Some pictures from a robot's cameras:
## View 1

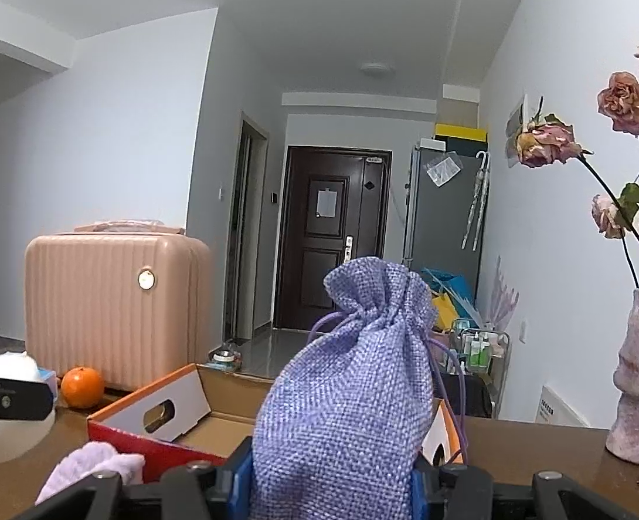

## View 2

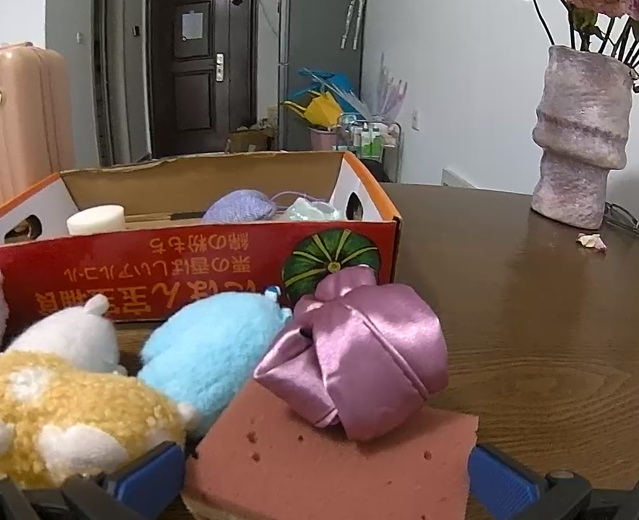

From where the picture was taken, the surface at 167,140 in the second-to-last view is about 284 centimeters away.
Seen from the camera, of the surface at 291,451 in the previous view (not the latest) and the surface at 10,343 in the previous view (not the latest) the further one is the surface at 10,343 in the previous view (not the latest).
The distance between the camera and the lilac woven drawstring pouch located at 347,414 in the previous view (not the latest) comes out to 11 centimeters.
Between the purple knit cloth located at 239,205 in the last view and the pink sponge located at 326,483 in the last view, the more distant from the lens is the purple knit cloth.
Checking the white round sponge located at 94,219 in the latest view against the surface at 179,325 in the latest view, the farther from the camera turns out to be the white round sponge located at 94,219 in the latest view.
